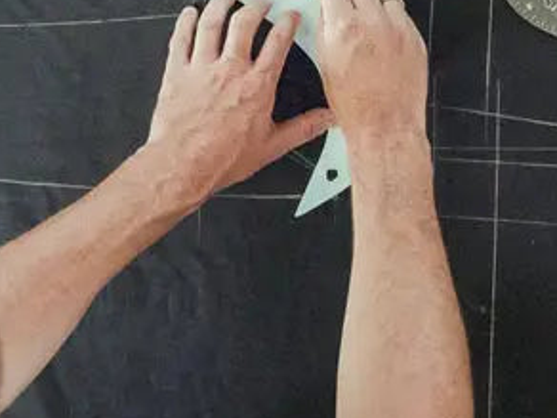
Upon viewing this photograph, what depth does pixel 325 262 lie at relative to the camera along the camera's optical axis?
128cm

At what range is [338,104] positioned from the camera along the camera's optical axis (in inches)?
48.2

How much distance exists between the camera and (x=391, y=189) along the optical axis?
3.95 feet

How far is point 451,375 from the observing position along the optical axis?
43.1 inches

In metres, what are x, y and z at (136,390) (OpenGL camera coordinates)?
(-0.15, -0.19, -1.32)

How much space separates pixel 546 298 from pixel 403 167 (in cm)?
22

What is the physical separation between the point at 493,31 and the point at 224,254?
384 millimetres

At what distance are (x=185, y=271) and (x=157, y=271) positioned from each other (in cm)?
3

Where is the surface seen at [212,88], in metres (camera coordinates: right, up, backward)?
(-0.07, 0.13, -1.27)

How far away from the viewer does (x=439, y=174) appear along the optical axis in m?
1.25

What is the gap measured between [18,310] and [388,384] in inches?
15.7

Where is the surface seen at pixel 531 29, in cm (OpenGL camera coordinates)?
(28, 20, -123)

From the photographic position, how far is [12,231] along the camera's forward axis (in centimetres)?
134

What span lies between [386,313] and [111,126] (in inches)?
15.5

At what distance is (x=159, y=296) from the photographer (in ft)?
4.29

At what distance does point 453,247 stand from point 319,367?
7.7 inches

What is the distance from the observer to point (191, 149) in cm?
127

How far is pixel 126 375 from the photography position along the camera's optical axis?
1.32 m
